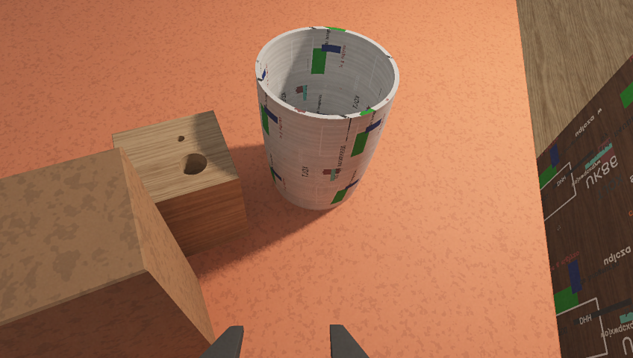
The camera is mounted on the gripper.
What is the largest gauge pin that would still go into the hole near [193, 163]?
around 17 mm

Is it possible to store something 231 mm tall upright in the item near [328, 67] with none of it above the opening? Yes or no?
no

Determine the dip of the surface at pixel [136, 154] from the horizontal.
around 0 degrees

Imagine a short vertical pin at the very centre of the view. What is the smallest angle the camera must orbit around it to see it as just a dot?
around 36 degrees

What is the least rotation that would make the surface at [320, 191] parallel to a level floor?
around 85 degrees

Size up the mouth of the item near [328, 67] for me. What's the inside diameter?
around 88 mm

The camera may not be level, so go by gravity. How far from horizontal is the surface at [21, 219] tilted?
around 0 degrees

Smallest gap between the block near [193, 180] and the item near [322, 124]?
around 28 mm

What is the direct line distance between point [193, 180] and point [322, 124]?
around 85 mm

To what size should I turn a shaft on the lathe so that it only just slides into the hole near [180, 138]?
around 5 mm

